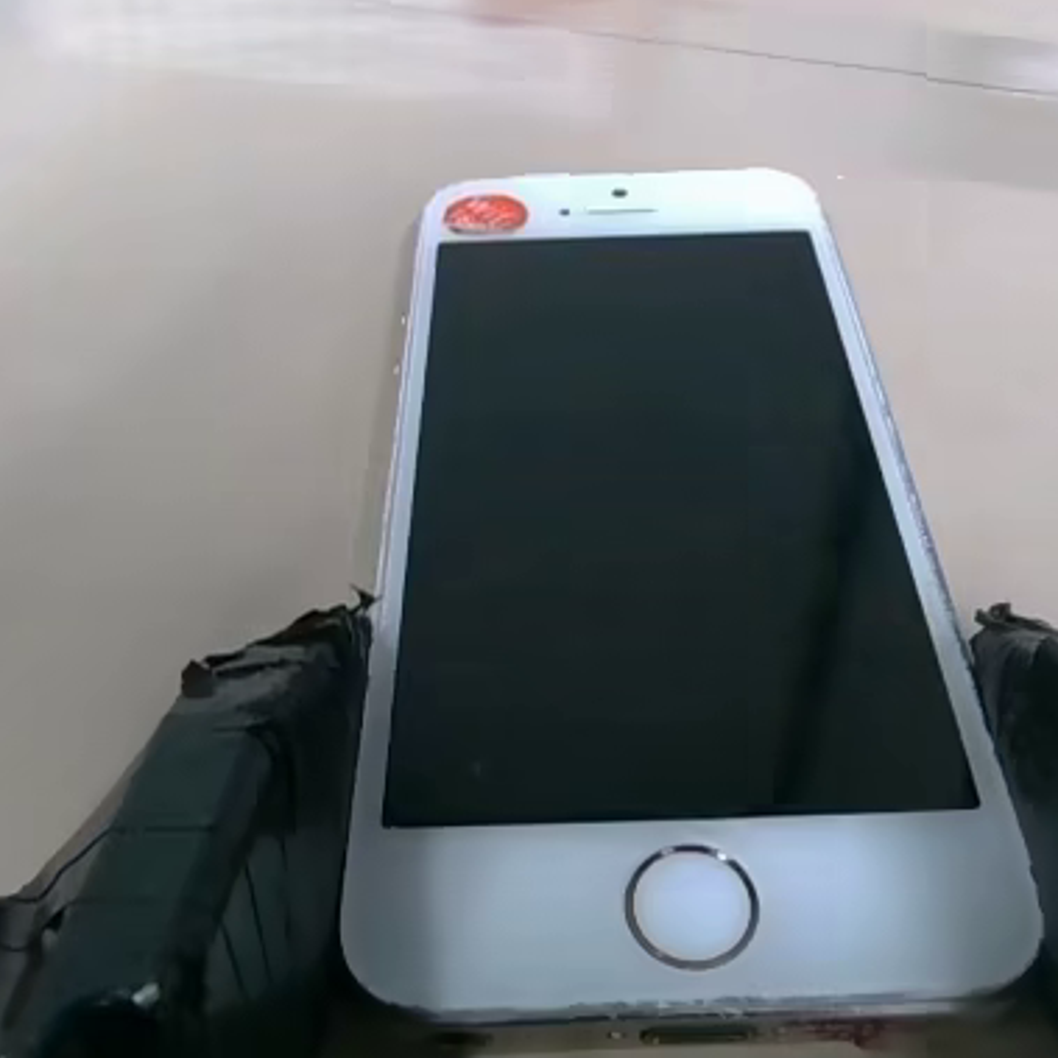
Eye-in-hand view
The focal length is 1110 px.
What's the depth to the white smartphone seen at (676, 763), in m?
0.09 m

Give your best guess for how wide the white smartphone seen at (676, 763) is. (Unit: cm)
5 cm

